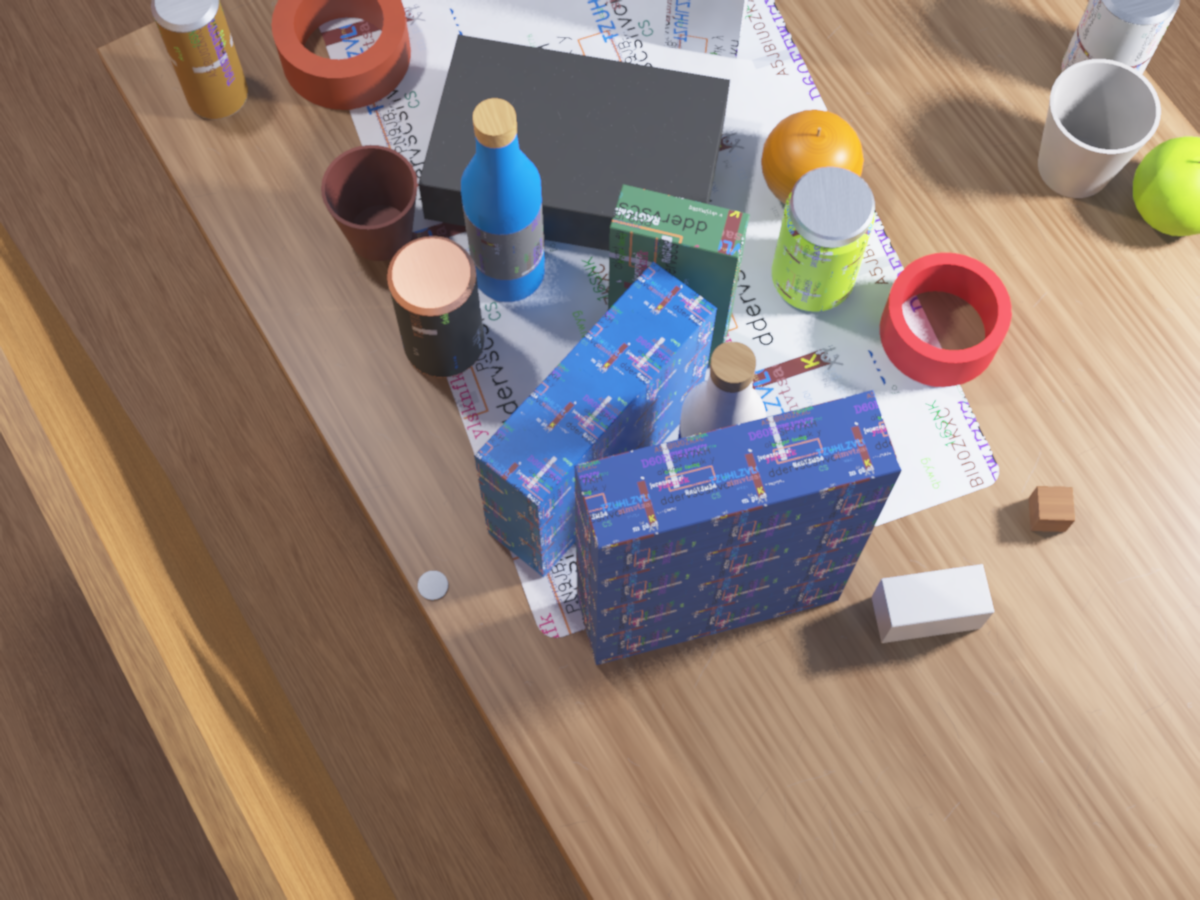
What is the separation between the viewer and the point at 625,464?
1034mm

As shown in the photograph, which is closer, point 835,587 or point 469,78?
point 835,587

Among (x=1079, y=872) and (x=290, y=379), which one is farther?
(x=290, y=379)

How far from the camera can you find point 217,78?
4.580 ft

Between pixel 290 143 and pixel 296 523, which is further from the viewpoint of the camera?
pixel 296 523

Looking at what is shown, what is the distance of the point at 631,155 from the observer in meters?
1.374

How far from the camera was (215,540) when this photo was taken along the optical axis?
2.226 meters

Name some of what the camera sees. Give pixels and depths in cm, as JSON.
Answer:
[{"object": "box", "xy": [728, 524], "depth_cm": 104.0}]

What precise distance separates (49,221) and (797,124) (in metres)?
1.393

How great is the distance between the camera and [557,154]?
1.374 metres

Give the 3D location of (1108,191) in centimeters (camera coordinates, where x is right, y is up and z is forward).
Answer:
(43.0, 21.8, 143.2)

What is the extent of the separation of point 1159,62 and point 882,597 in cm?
154.8

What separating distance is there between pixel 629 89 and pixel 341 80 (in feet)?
0.790

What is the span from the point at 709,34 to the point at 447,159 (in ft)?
0.857

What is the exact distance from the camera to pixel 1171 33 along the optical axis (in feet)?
8.287

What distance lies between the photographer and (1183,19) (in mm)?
2535

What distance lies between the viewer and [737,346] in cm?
112.2

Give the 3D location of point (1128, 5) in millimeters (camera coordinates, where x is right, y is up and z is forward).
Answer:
(422, 355, 1355)
